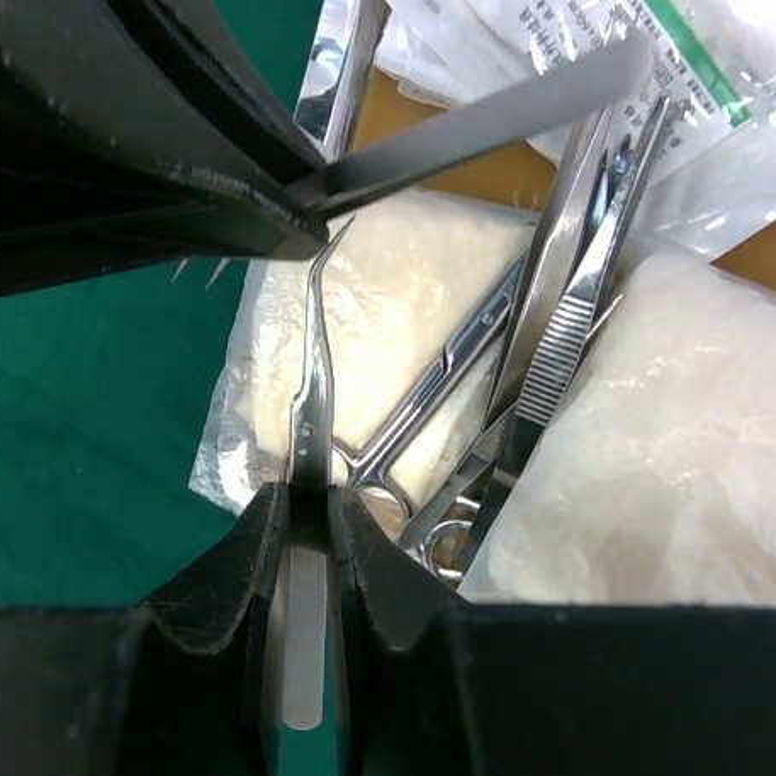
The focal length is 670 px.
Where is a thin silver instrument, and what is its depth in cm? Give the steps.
Position in the image: (564, 338)
Endpoints: (464, 571), (670, 97)
Apparent span = √((670 - 464)² + (571 - 97)²) = 517 px
True span ≈ 13.9 cm
Depth = focal length × true span / apparent span = 670 × 13.9 / 517 = 18.0 cm
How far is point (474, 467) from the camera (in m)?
0.200
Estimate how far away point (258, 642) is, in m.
0.074
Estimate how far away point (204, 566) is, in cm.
9.5
